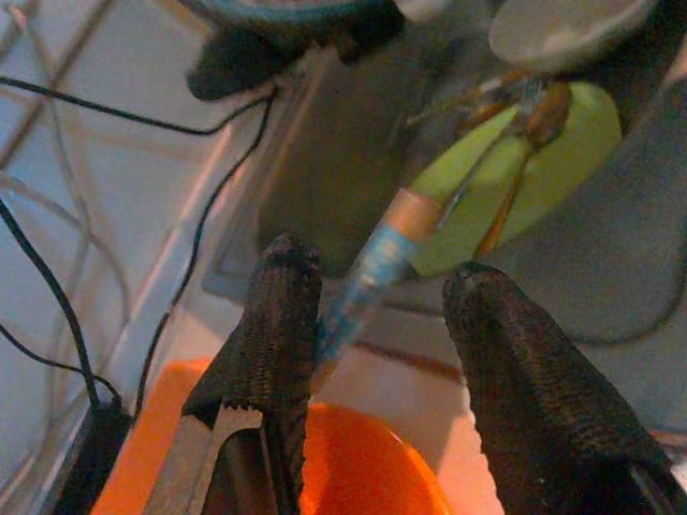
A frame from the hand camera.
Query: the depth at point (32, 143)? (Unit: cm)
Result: 39.1
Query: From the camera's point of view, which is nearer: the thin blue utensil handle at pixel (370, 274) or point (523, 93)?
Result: thin blue utensil handle at pixel (370, 274)
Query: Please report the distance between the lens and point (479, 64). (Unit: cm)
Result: 49.6
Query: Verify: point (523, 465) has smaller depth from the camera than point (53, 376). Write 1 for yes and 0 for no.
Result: 1
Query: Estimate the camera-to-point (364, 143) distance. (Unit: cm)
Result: 48.8
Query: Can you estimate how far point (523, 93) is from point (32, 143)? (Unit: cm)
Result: 46.1
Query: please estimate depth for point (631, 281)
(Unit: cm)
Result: 12.9
